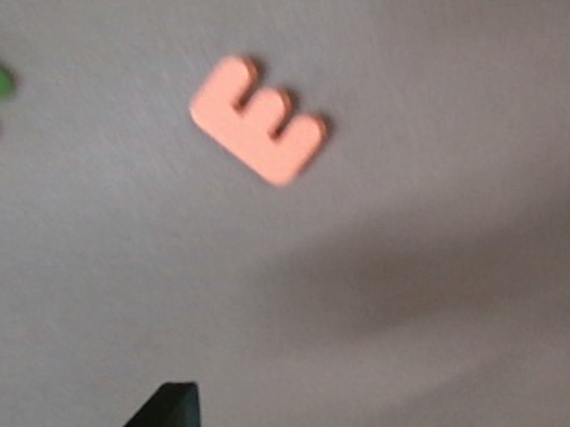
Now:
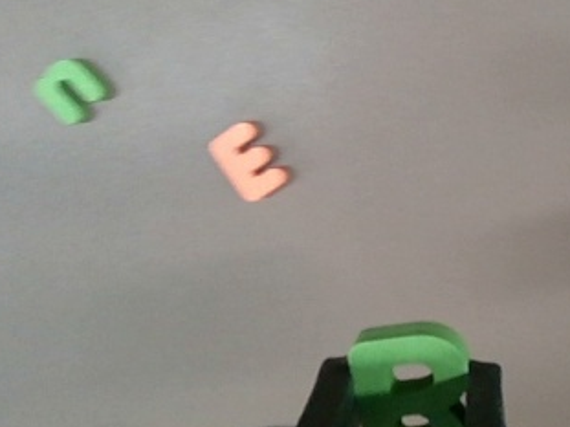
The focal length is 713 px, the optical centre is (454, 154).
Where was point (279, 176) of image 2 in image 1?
[313, 131]
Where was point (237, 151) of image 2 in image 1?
[236, 106]
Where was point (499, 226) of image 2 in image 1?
out of view
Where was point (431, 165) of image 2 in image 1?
[550, 40]
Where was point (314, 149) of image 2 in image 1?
[355, 71]
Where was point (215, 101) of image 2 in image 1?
[177, 43]
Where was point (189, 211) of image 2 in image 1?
[191, 230]
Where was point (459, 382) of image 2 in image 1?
on the gripper
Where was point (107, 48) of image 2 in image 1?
out of view
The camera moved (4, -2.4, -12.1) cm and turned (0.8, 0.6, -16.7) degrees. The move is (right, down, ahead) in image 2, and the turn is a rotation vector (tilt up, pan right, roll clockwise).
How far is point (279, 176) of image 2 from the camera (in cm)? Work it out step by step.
Match in image 1: (313, 131)
Lens distortion: small
With the camera's turn undone = (313, 131) rotated by (-0.8, -0.6, 16.7) degrees = (317, 100)
Disparity in y = 100 − 176 = -76 px
Pixels from centre = 100 − 154 = -54 px
Depth = (focal length × move down − pixels from centre × move ahead) ÷ disparity = (713 × (-2.4) − (-54) × (-12.1)) ÷ (-76) = (-1711.2 − 653.4) ÷ (-76) = -2364.6 ÷ (-76) = 31.1 cm
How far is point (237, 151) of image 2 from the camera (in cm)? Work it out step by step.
Match in image 1: (236, 106)
Lens distortion: small
With the camera's turn undone = (236, 106) rotated by (-0.8, -0.6, 16.7) degrees = (250, 54)
Disparity in y = 54 − 151 = -97 px
Pixels from centre = 54 − 154 = -100 px
Depth = (focal length × move down − pixels from centre × move ahead) ÷ disparity = (713 × (-2.4) − (-100) × (-12.1)) ÷ (-97) = (-1711.2 − 1210) ÷ (-97) = -2921.2 ÷ (-97) = 30.1 cm
